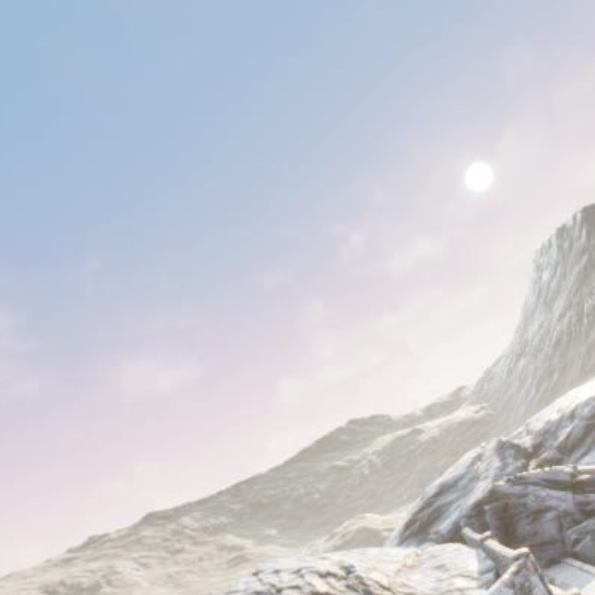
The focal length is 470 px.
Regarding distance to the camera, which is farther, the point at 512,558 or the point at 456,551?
the point at 456,551

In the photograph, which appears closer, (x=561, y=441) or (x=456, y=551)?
(x=456, y=551)

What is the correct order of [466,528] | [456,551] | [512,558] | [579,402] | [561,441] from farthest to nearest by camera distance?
1. [579,402]
2. [561,441]
3. [466,528]
4. [456,551]
5. [512,558]

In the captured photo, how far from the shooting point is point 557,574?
67.6 ft

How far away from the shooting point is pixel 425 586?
825 inches

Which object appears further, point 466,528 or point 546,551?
point 466,528

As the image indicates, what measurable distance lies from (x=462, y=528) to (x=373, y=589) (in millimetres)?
10432

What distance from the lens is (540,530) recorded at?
76.5 ft

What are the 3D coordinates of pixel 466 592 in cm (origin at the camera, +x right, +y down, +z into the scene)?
(756, 1326, 1875)

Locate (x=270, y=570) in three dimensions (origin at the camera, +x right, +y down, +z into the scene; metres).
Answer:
(-1.50, 16.02, 25.77)

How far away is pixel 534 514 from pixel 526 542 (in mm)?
1706

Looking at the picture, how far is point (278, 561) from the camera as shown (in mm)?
28325

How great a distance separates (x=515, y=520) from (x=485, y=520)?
6.39 feet

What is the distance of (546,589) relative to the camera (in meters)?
15.5

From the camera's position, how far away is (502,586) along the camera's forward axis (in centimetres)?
1492

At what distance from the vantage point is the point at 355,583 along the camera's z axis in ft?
70.3

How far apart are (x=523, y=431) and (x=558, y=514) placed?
18045mm

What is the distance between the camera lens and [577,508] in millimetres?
23213

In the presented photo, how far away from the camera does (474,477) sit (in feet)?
106

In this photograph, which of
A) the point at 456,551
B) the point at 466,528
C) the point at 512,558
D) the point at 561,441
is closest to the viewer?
the point at 512,558

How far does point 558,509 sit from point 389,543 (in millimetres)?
20401

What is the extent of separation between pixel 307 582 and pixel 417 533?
1541cm

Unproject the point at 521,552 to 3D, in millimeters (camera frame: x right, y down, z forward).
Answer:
(8634, 9872, 16152)
